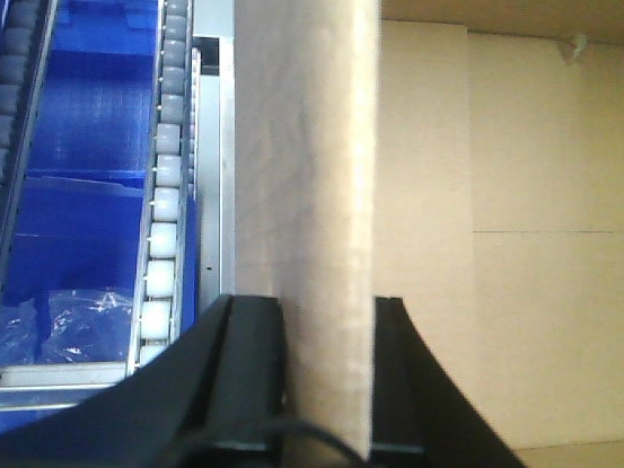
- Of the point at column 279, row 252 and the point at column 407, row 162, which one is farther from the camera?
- The point at column 407, row 162
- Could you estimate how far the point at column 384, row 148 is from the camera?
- 34.1 cm
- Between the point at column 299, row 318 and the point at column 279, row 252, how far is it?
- 2.3 cm
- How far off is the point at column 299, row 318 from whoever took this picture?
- 9.5 cm
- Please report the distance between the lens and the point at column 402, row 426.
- 7.9 cm
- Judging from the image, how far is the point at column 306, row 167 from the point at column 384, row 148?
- 25.7 cm
